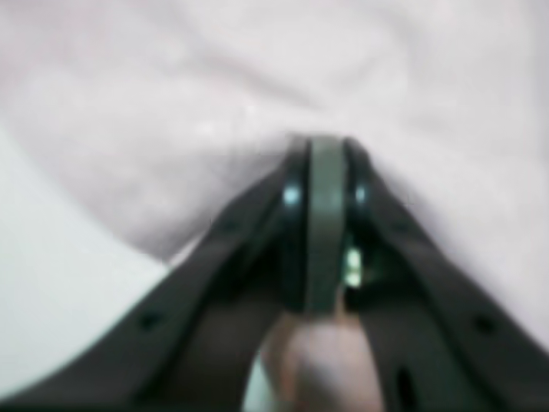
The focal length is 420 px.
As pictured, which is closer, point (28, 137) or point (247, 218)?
point (247, 218)

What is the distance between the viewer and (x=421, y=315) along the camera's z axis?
7.0 centimetres

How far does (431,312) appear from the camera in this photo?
6.6 centimetres

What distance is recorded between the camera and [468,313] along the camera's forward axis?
0.06 meters

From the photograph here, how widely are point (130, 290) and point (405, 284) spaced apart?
0.08 m

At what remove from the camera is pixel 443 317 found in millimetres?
62

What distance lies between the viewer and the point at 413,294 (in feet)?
0.24

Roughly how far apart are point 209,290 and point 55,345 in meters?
0.08

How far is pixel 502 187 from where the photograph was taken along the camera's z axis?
0.13 metres

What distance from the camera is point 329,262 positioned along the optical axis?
0.10 meters

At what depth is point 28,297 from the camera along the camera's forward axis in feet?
0.43

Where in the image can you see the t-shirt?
(203,63)

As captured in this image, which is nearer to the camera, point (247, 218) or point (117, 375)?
point (117, 375)

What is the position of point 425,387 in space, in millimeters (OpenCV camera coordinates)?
(26, 31, 70)

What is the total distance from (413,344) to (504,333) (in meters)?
0.02

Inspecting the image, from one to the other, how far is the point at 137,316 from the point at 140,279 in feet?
0.20

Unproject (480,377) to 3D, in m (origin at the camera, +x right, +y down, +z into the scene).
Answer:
(0.027, 0.023, 0.053)

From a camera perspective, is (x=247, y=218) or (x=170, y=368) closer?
(x=170, y=368)
